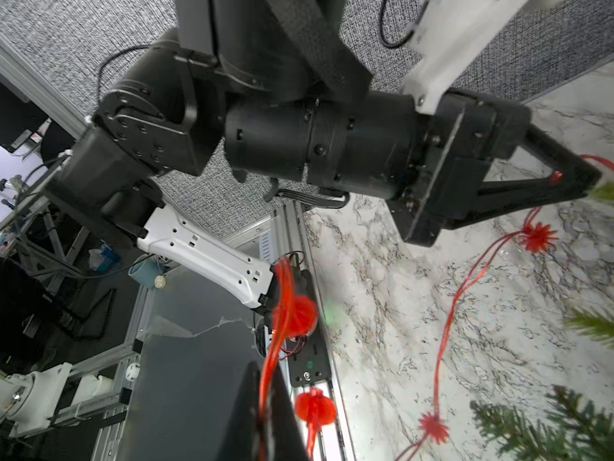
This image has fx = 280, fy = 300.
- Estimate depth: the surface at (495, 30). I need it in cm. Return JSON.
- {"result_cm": 13.2}
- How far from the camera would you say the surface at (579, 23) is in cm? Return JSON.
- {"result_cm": 55.7}
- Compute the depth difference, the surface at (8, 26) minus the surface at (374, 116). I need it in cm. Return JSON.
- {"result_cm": 24.8}
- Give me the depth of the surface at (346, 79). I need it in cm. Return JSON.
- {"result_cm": 12.2}
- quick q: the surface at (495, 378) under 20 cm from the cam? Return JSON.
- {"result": false}
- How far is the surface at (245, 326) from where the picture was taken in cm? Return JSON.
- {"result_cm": 59.5}
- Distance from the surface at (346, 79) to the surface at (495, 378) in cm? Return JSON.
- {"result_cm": 42.1}
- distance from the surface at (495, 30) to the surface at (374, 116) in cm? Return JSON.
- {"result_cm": 5.5}
